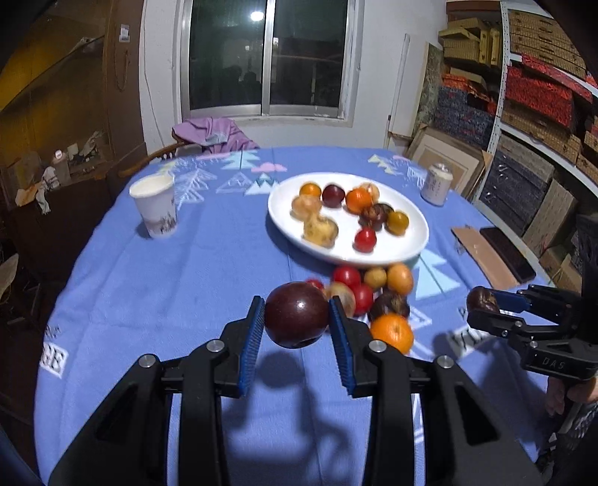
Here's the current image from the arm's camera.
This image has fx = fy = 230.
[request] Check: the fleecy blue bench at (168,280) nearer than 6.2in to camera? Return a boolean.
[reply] false
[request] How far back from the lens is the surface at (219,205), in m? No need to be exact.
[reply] 0.39
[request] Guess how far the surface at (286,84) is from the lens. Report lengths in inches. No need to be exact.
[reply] 49
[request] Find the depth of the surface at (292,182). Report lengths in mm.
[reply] 401
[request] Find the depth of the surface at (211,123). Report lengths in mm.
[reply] 998
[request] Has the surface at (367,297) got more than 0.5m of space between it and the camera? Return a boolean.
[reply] false
